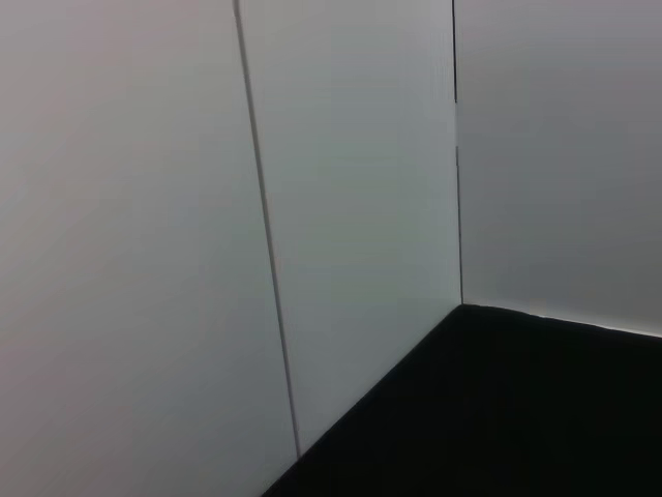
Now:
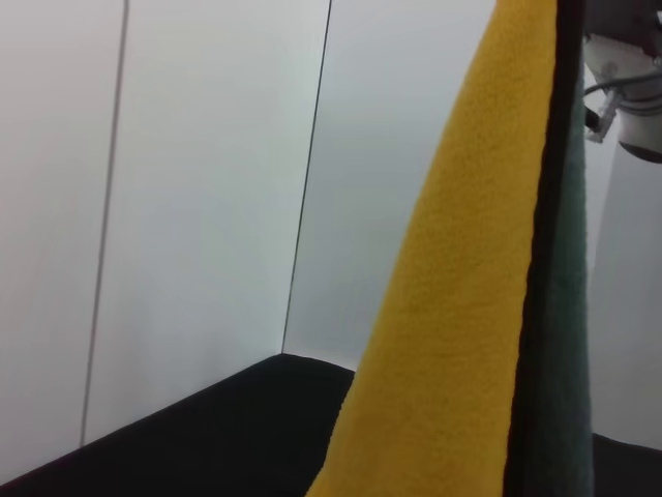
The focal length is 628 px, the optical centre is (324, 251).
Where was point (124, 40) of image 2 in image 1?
[251, 114]
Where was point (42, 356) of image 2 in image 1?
[251, 408]
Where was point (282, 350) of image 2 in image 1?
[462, 301]
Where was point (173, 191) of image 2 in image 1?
[326, 219]
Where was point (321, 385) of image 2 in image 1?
[507, 343]
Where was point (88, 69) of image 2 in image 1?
[226, 160]
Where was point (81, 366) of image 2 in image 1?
[283, 400]
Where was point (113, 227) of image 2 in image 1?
[281, 279]
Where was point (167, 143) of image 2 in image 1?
[311, 181]
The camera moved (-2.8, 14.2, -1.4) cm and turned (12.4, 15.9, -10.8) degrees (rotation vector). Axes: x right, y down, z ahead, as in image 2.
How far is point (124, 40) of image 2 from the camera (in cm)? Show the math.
Same point in image 1: (251, 114)
Lens distortion: small
Corrected for the turn = (251, 114) rotated by (-12.4, -15.9, 10.8) degrees = (85, 219)
Shift in y = 219 - 40 = 179 px
Pixels from centre = 219 - 251 = -32 px
Depth = (focal length · move down - pixels from centre · move ahead) / shift = (628 · 14.2 - (-32) · (-1.4)) / 179 = (8917.6 - 44.8) / 179 = 8872.8 / 179 = 49.6 cm
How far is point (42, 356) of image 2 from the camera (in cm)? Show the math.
Same point in image 1: (251, 408)
Lens distortion: small
Corrected for the turn = (251, 408) rotated by (-12.4, -15.9, 10.8) degrees = (0, 546)
Shift in y = 546 - 356 = 190 px
Pixels from centre = 546 - 251 = 295 px
Depth = (focal length · move down - pixels from centre · move ahead) / shift = (628 · 14.2 - 295 · (-1.4)) / 190 = (8917.6 - (-413)) / 190 = 9330.6 / 190 = 49.1 cm
